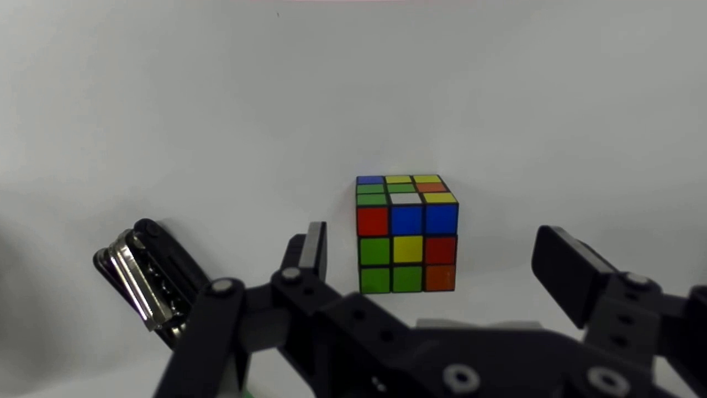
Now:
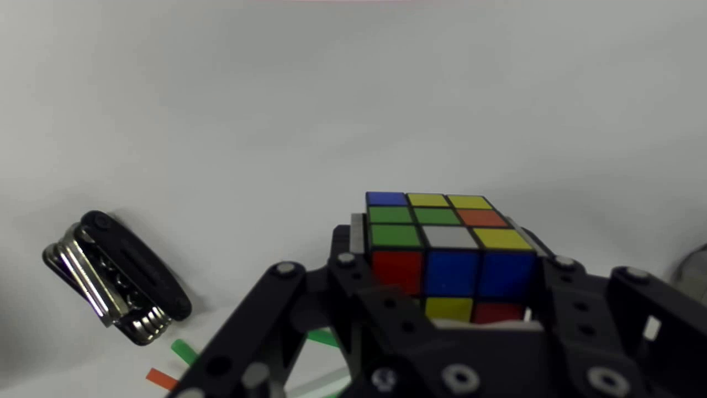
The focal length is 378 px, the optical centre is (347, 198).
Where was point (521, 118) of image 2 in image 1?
[553, 145]
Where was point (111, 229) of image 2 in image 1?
[160, 236]
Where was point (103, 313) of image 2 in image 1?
[147, 317]
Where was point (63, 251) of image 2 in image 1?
[113, 255]
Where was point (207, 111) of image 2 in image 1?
[259, 129]
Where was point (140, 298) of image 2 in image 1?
[182, 304]
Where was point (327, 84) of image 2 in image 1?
[373, 108]
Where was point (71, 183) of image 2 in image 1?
[125, 192]
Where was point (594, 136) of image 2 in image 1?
[622, 165]
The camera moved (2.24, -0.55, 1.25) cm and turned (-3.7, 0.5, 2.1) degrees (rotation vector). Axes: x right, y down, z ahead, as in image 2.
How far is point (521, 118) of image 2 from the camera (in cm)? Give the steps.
Same point in image 1: (553, 145)
Lens distortion: small
With the camera's turn undone = (553, 145) rotated by (3.7, -0.5, -2.1) degrees = (549, 113)
Parallax in x = 549 - 521 = 28 px
Pixels from centre = 549 - 347 = 202 px
Depth = (focal length * move right - pixels from centre * move ahead) / parallax = (378 * 2.24 - 202 * 1.25) / 28 = (846.72 - 252.5) / 28 = 594.22 / 28 = 21.2 cm
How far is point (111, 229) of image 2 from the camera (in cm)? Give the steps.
Same point in image 1: (160, 236)
Lens distortion: small
With the camera's turn undone = (160, 236) rotated by (3.7, -0.5, -2.1) degrees = (158, 218)
Parallax in x = 158 - 111 = 47 px
Pixels from centre = 158 - 347 = -189 px
Depth = (focal length * move right - pixels from centre * move ahead) / parallax = (378 * 2.24 - (-189) * 1.25) / 47 = (846.72 - (-236.25)) / 47 = 1082.97 / 47 = 23.0 cm
